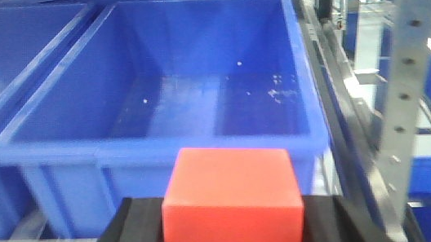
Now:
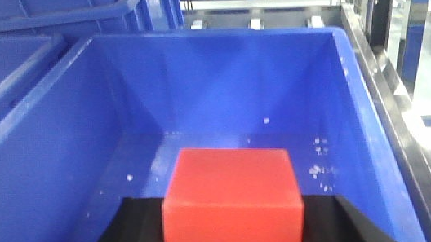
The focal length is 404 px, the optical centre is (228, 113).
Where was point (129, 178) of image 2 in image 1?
[144, 101]
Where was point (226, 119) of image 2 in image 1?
[211, 63]
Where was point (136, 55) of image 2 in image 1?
[147, 16]
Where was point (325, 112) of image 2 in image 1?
[279, 53]
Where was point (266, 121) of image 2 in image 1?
[239, 63]
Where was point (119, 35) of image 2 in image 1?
[135, 1]
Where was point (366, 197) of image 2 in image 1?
[293, 79]
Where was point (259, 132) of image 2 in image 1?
[235, 72]
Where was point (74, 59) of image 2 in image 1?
[107, 16]
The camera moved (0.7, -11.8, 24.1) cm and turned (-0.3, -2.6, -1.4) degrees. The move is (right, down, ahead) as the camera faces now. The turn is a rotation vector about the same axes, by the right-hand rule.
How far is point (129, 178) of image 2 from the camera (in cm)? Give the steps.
Match in image 1: (144, 101)
Lens distortion: small
Without the rotation = (144, 101) rotated by (0.3, 2.6, 1.4) degrees = (163, 97)
Shift in y = 97 - 178 = -81 px
Pixels from centre = 97 - 113 = -16 px
Depth = (focal length × move down - pixels from centre × move ahead) / shift = (404 × (-11.8) - (-16) × 24.1) / (-81) = (-4767.2 - (-385.6)) / (-81) = -4381.6 / (-81) = 54.1 cm
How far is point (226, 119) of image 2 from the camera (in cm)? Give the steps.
Match in image 1: (211, 63)
Lens distortion: small
Without the rotation = (211, 63) rotated by (0.3, 2.6, 1.4) degrees = (231, 61)
Shift in y = 61 - 119 = -58 px
Pixels from centre = 61 - 113 = -52 px
Depth = (focal length × move down - pixels from centre × move ahead) / shift = (404 × (-11.8) - (-52) × 24.1) / (-58) = (-4767.2 - (-1253.2)) / (-58) = -3514 / (-58) = 60.6 cm
